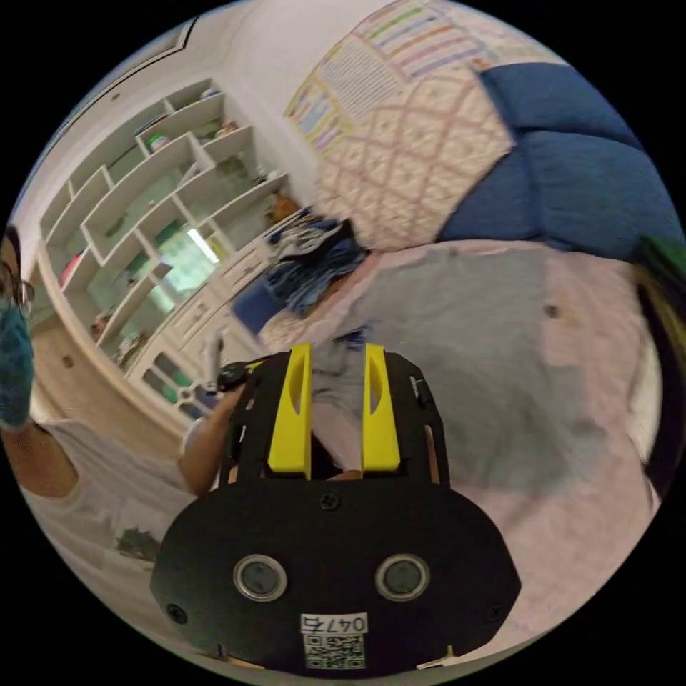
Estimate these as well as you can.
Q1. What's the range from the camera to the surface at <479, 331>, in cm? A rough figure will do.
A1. About 30 cm from the camera.

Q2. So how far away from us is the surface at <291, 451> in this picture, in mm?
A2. I'd say 64 mm.

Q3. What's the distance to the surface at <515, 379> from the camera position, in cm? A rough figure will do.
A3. 22 cm, roughly.

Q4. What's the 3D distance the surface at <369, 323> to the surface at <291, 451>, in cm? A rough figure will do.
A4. Roughly 46 cm.

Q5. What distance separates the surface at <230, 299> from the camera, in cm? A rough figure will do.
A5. 122 cm, roughly.

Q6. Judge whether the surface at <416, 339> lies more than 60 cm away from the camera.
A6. No.

